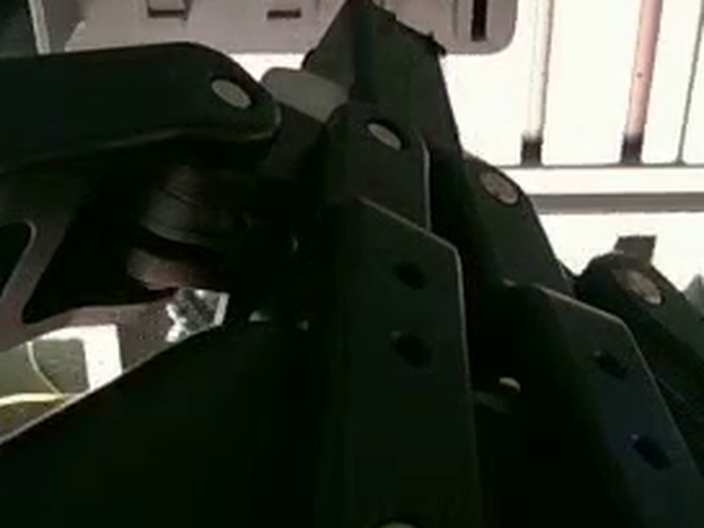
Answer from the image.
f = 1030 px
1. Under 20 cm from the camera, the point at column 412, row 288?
Yes.
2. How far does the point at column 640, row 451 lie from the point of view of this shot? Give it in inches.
4 in.
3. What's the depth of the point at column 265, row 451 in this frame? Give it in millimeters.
81 mm.
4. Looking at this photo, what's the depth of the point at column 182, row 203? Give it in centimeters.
11 cm.
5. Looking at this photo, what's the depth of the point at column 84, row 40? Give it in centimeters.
37 cm.
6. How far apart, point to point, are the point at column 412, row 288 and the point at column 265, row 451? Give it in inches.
1 in.
